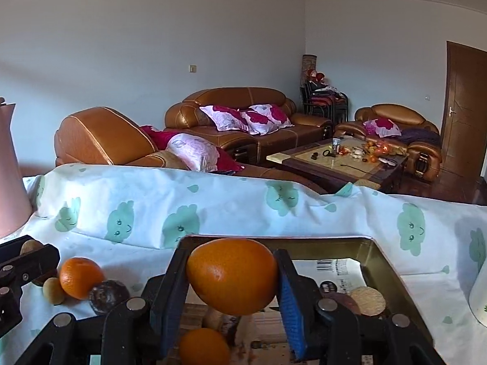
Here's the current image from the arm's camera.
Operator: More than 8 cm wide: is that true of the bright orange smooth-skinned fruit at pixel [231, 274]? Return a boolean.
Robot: false
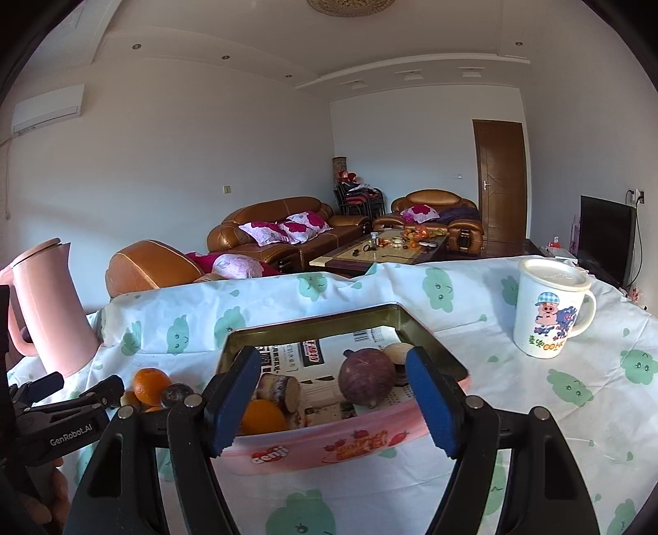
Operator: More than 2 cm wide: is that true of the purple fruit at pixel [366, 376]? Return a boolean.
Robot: true
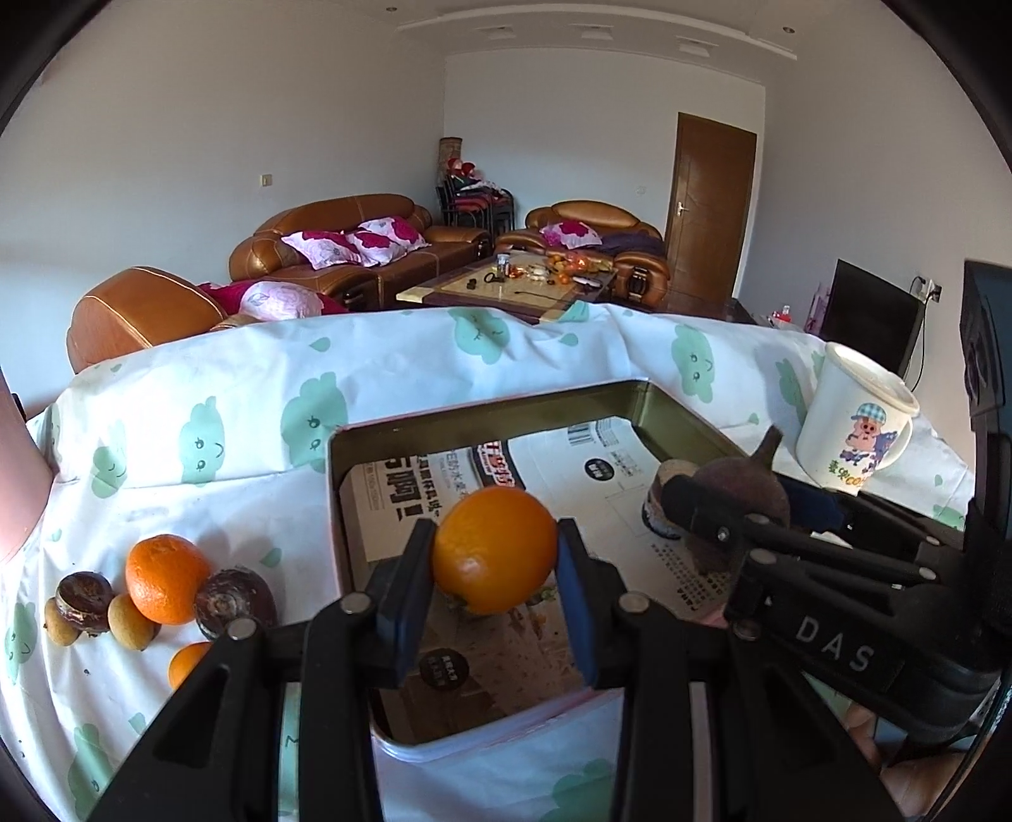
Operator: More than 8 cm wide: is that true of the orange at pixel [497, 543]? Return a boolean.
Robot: false
